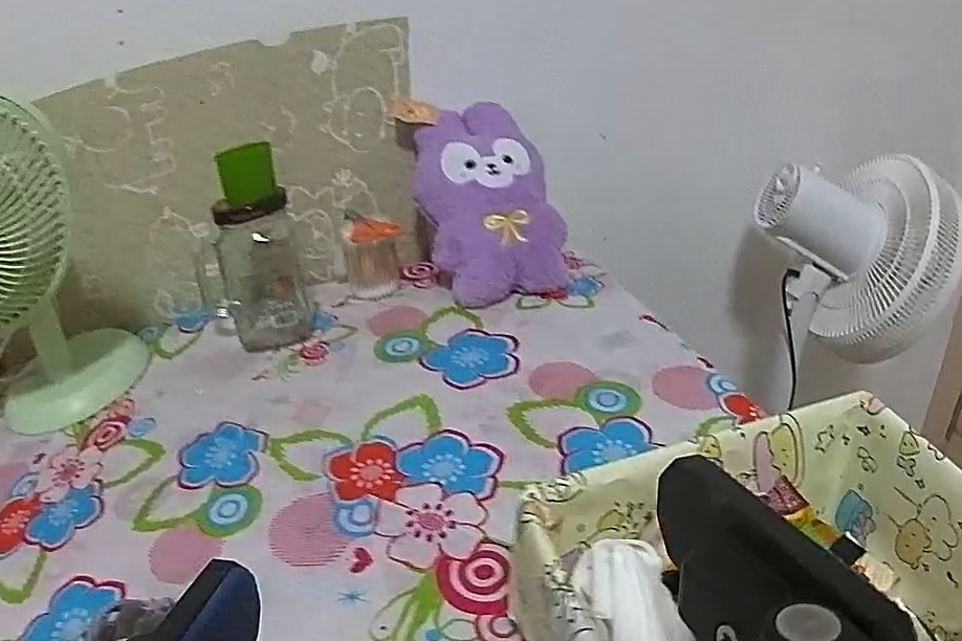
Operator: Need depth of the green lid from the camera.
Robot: 50.1 cm
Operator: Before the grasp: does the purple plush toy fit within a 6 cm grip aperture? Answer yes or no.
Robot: no
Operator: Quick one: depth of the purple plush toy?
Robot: 60.1 cm
